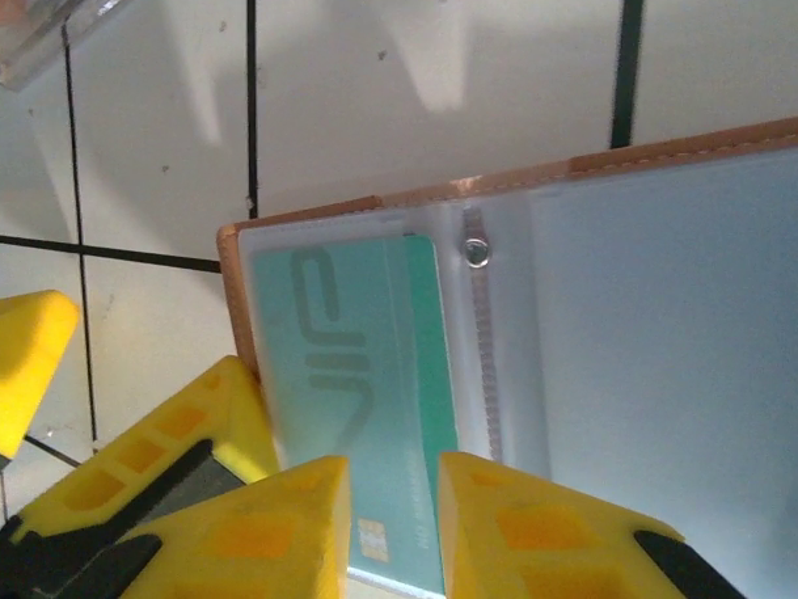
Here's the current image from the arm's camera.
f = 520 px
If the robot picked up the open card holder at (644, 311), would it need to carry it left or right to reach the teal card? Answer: left
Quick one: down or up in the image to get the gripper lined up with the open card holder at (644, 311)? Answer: up
